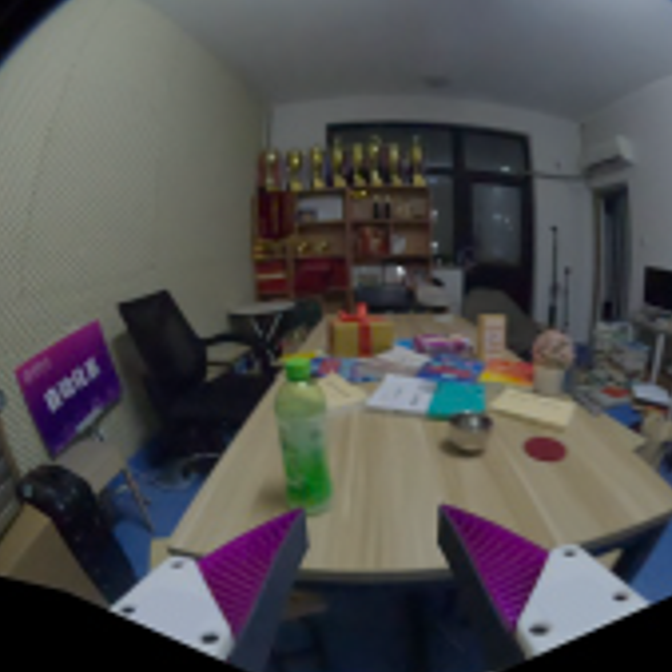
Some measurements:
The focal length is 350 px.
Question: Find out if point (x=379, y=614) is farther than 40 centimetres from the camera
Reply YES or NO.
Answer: YES.

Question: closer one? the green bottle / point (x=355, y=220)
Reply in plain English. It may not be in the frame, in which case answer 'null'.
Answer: The green bottle, it seems.

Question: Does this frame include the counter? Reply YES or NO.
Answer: YES.

